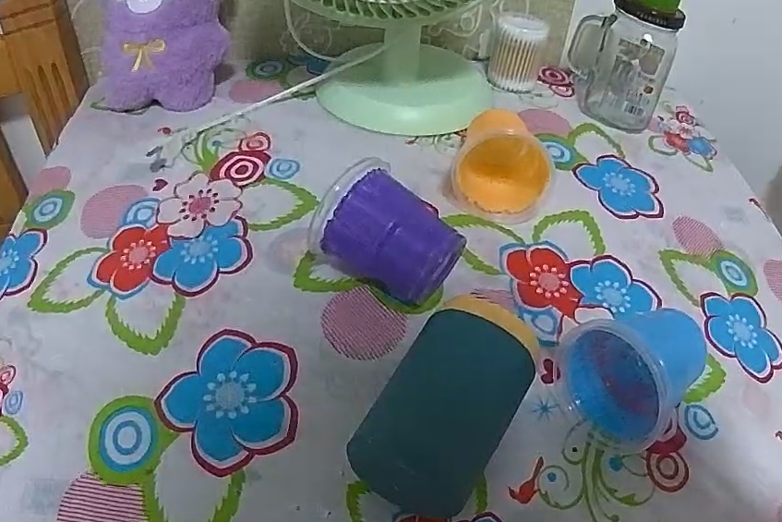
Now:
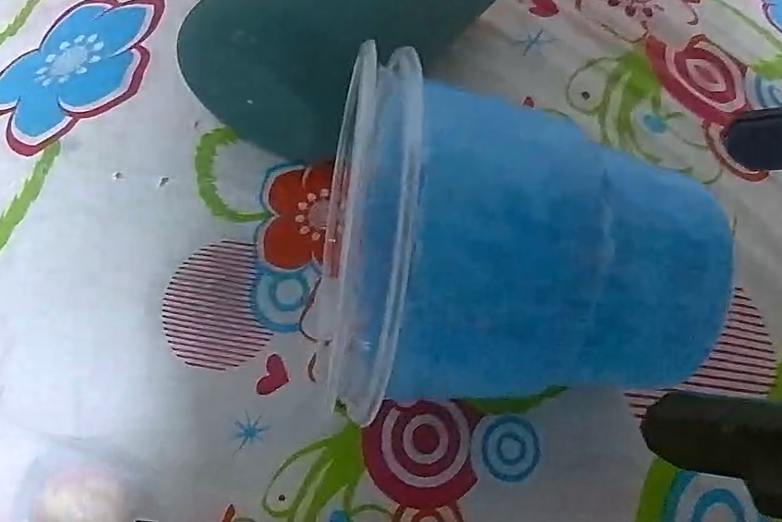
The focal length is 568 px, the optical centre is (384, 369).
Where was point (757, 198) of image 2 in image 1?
[674, 501]
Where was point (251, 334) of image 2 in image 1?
out of view
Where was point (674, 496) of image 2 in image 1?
out of view
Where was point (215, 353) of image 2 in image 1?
out of view
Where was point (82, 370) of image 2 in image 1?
out of view
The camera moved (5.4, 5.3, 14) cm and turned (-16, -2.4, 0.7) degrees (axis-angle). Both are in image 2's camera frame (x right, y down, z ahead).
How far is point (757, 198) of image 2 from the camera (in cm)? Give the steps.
In image 1: (674, 501)
Lens distortion: too large to triangulate
Depth ≈ 16.5 cm
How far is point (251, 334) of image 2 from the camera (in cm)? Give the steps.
In image 1: out of view, so can't triangulate
Depth ≈ 14.8 cm
